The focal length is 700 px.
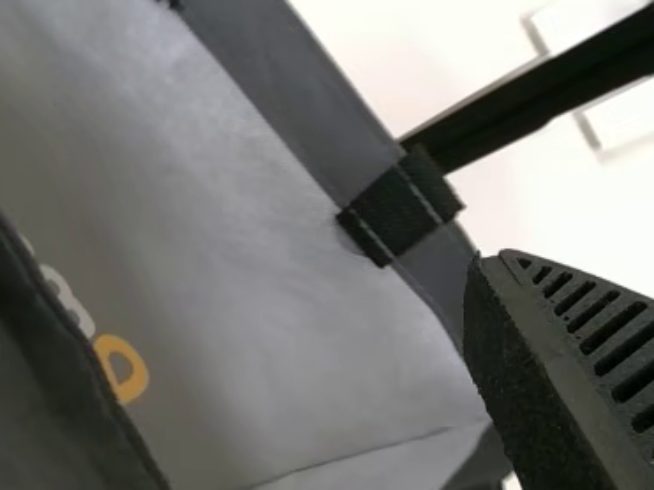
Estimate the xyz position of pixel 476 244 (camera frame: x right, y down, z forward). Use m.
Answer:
(0.117, -0.001, 0.555)

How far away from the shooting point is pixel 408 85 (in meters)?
0.53

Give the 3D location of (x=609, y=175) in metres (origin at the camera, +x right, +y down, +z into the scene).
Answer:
(0.189, -0.047, 0.476)

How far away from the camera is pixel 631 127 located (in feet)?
1.46

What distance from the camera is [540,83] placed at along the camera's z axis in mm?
465

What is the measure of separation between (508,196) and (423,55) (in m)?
0.12

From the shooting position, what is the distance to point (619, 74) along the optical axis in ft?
1.42

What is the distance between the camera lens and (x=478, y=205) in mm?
540

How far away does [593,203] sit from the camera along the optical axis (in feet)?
1.61

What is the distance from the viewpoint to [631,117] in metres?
0.44

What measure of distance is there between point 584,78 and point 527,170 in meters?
0.08

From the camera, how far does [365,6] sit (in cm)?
51.4

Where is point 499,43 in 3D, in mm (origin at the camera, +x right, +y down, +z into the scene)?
(117, -137, 475)

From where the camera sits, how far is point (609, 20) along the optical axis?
424 mm
